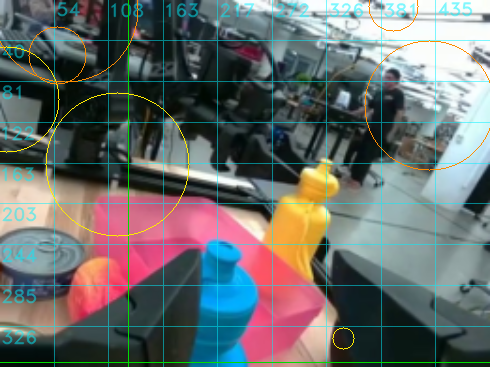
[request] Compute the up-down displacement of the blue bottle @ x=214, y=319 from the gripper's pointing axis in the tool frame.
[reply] Down: 1.8 in.
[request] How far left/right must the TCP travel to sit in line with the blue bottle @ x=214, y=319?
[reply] Left: 0.7 in.
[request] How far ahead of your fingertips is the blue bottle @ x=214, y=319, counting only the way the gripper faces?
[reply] ~1.3 in.
